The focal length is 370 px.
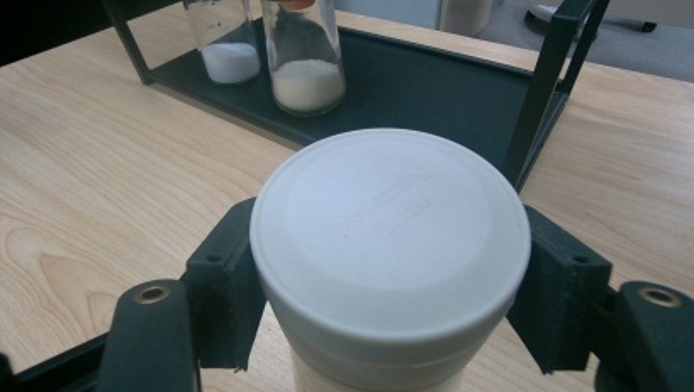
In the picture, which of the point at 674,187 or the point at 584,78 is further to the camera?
the point at 584,78

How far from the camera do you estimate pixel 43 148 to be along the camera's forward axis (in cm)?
36.3

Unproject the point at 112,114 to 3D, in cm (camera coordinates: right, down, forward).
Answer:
(-25.7, -9.0, 40.2)

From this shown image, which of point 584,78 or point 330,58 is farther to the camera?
point 584,78

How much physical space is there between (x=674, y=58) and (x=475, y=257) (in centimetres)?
227.4

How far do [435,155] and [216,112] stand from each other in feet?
1.138

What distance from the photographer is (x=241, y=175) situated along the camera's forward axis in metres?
0.312

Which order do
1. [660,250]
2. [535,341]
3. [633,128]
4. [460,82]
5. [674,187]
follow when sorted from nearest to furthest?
1. [535,341]
2. [660,250]
3. [674,187]
4. [633,128]
5. [460,82]

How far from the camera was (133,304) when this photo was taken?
0.199ft

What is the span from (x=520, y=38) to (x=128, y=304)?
2297 mm

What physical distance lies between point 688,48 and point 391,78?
213.9cm

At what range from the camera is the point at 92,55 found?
1.730ft

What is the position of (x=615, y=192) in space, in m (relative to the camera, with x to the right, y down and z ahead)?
(0.198, -0.003, 0.271)

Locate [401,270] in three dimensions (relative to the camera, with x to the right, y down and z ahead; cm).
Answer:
(1.0, 1.4, 6.7)

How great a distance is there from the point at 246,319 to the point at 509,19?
251.8cm

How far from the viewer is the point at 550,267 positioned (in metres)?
0.072

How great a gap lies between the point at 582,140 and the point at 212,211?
313mm

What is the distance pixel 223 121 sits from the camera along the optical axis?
375mm

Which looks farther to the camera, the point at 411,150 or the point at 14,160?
the point at 14,160

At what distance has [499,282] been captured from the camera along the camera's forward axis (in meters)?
0.066

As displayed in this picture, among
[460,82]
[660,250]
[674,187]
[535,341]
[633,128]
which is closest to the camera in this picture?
[535,341]

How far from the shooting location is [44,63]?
519 millimetres

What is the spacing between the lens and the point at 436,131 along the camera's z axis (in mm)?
326
